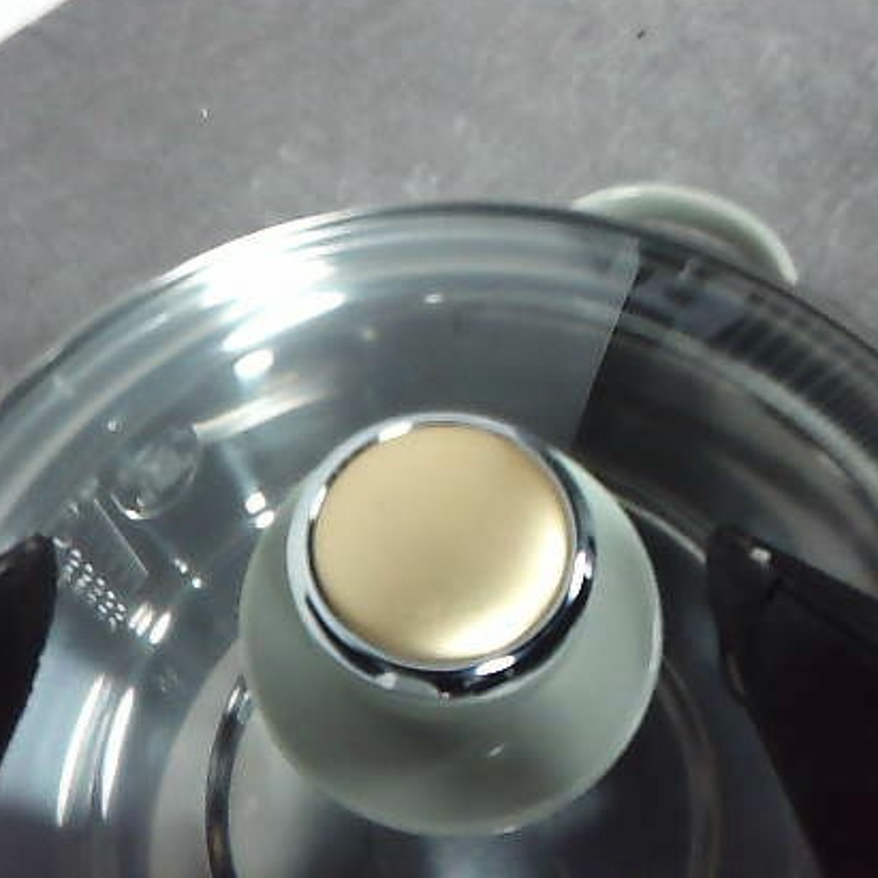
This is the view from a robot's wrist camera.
Q1. How far apart sideways are the gripper tips and the knob seen at 443,560, and in what direction (inches)? Leave out the unit. Count right as positive.
A1. +0.4

Q2. how far ahead of the gripper tips is the knob seen at 443,560 along its axis
Use inches. Leave out the unit.
A2. 0.4

